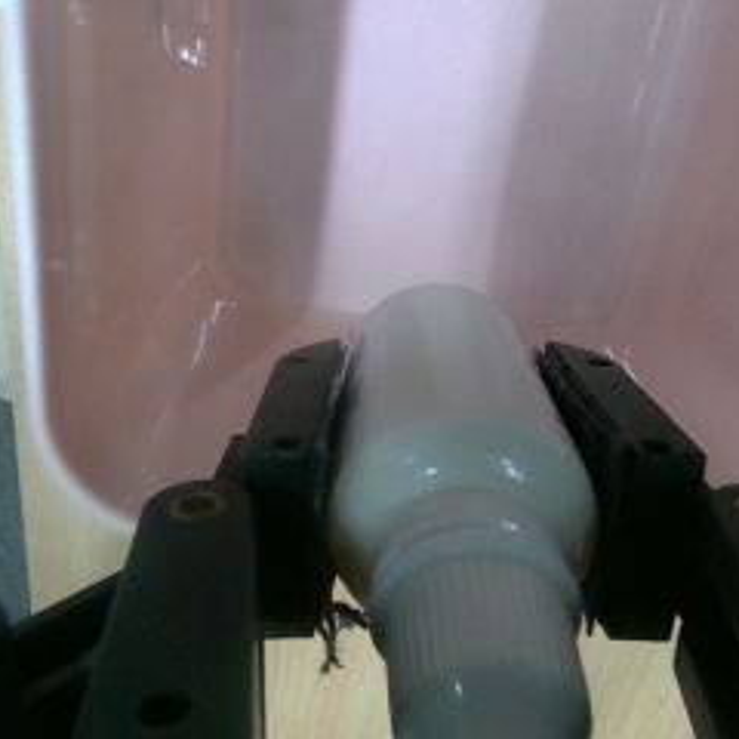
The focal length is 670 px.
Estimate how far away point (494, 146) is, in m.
0.213
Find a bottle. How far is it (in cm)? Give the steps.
Pixel: (463, 503)
Edge pixels: (331, 511), (595, 511)
Size in pixels = 595 − 331 = 264 px
Physical size ≈ 3.0 cm
Depth = focal length × physical size ÷ size in pixels = 670 × 3.0 ÷ 264 = 7.6 cm
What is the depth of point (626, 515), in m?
0.075
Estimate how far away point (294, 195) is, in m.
0.220
